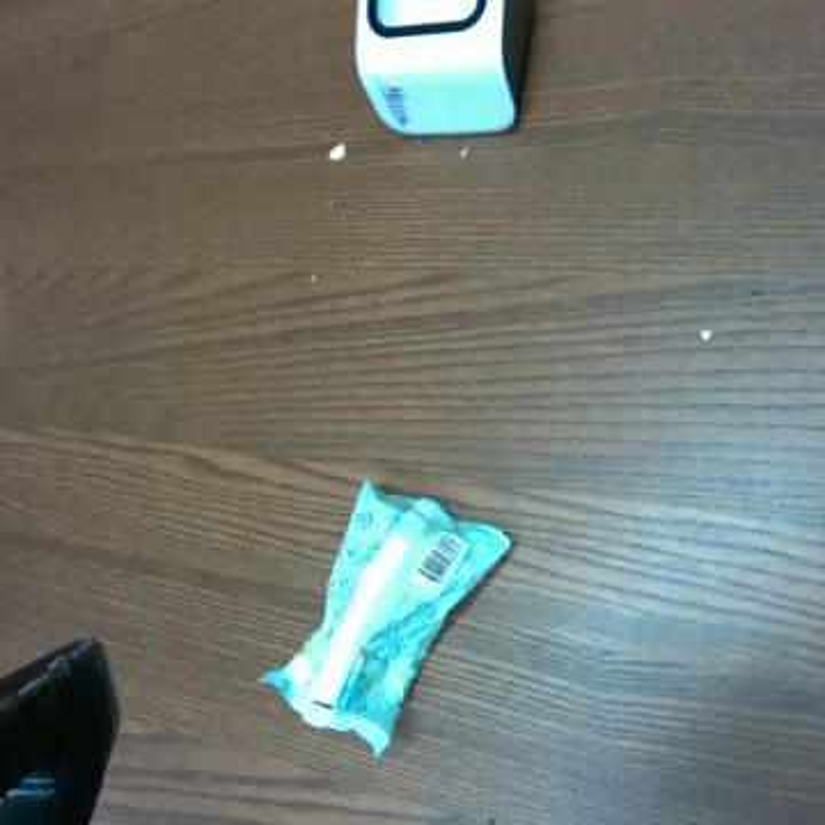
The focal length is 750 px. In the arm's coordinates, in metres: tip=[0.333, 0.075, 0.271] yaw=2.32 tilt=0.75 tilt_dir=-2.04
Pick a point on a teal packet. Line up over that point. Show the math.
Teal packet: at (418, 558)
Where the gripper would land: (651, 629)
Offset right in the image ~ -0.107 m
Offset up in the image ~ 0.033 m
Image right, in the arm's axes = (cos(yaw), sin(yaw)) = (cos(2.32), sin(2.32)) = (-0.681, 0.732)
Image up, in the arm's axes = (-sin(yaw), cos(yaw)) = (-0.732, -0.681)
Move = offset right * image right + offset up * image up = -0.107 * (-0.681, 0.732) + 0.033 * (-0.732, -0.681) = (0.049, -0.101) m
Target = tip + move = (0.333, 0.075) + (0.049, -0.101) = (0.382, -0.026) m
Length of the move = sqrt(0.049**2 + (-0.101)**2) = 0.112 m
Lined up before moving (within 0.02 m)? 0.112 >= 0.02, so no
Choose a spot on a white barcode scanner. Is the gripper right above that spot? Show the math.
White barcode scanner: at (438, 46)
Where the gripper would land: (651, 629)
Offset right in the image ~ -0.093 m
Offset up in the image ~ 0.307 m
Image right, in the arm's axes = (cos(yaw), sin(yaw)) = (cos(2.32), sin(2.32)) = (-0.681, 0.732)
Image up, in the arm's axes = (-sin(yaw), cos(yaw)) = (-0.732, -0.681)
Move = offset right * image right + offset up * image up = -0.093 * (-0.681, 0.732) + 0.307 * (-0.732, -0.681) = (-0.161, -0.277) m
Target = tip + move = (0.333, 0.075) + (-0.161, -0.277) = (0.172, -0.202) m
Length of the move = sqrt((-0.161)**2 + (-0.277)**2) = 0.320 m
Lined up (within 0.02 m)? 0.320 >= 0.02, so no
